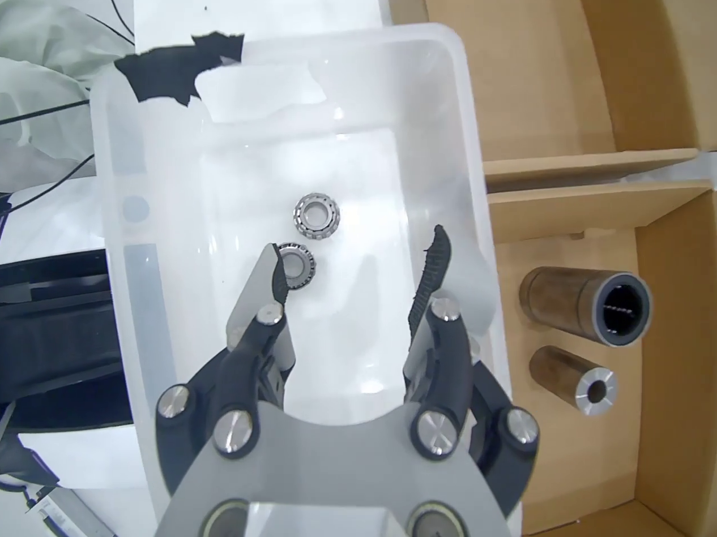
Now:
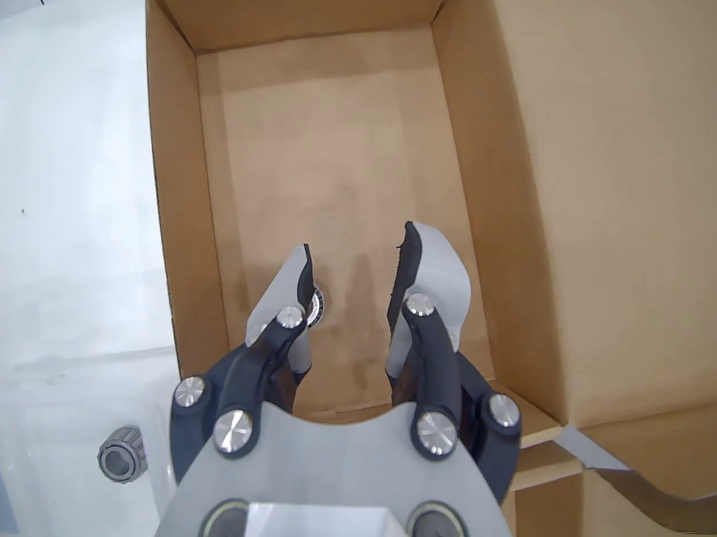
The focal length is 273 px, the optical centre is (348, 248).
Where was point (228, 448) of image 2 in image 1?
on the gripper
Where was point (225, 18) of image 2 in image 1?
out of view
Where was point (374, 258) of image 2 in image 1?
[523, 59]
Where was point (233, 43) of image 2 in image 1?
out of view
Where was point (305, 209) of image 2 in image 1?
[466, 15]
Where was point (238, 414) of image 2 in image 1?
on the gripper
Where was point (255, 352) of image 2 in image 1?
on the gripper
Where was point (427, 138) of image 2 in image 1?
out of view
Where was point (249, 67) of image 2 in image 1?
out of view
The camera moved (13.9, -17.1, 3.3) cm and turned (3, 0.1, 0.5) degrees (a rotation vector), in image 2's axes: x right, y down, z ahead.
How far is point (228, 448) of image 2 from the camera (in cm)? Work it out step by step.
In image 1: it moves with the camera, so can't triangulate
Estimated depth ≈ 5.4 cm
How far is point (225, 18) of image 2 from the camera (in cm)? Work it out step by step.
In image 1: out of view, so can't triangulate
Estimated depth ≈ 18.5 cm
